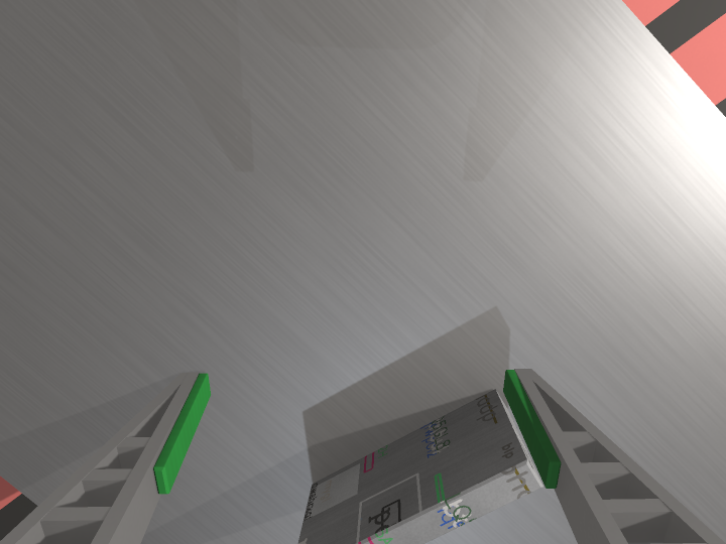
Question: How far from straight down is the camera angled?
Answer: 13 deg.

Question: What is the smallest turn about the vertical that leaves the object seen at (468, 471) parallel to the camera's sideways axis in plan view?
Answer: 31 deg.

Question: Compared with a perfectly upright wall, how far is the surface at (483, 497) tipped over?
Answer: 90 deg.

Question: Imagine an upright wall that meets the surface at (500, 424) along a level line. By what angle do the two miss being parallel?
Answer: 0 deg.

